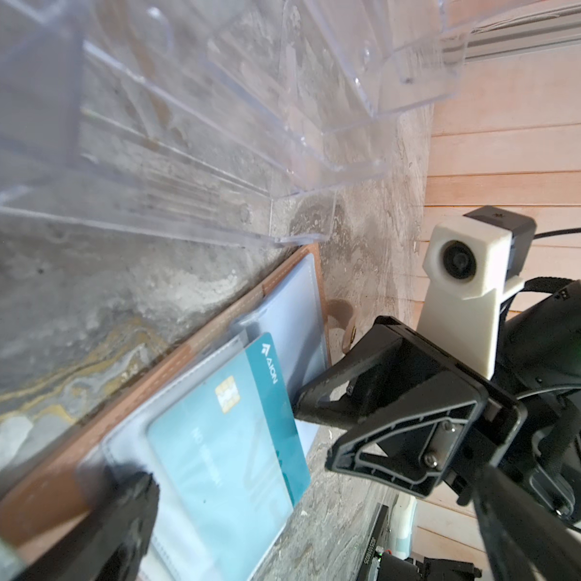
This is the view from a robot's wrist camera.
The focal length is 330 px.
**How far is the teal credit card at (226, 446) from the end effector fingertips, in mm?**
45 mm.

